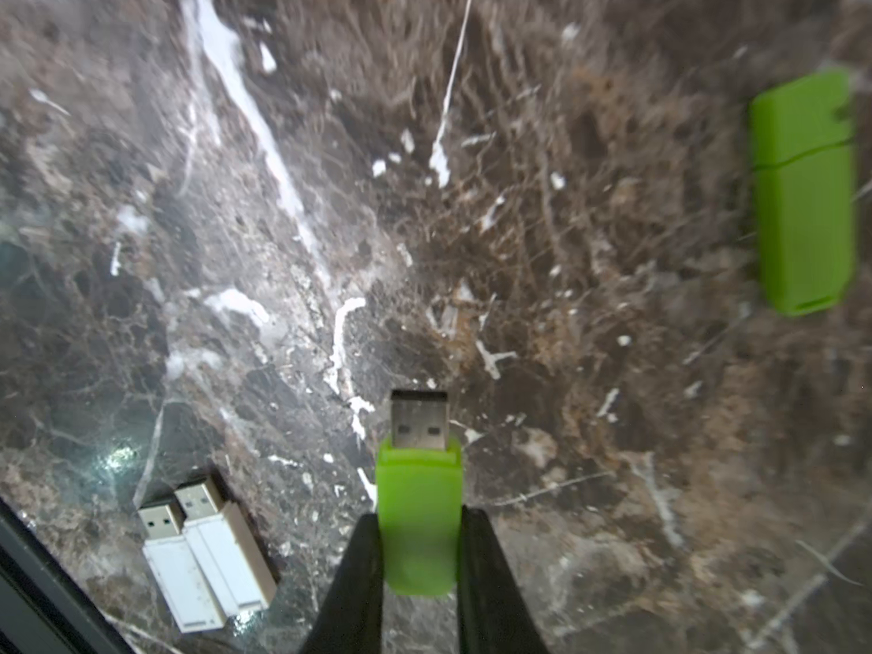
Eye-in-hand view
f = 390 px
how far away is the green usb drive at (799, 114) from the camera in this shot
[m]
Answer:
0.098
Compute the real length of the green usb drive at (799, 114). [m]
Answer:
0.059
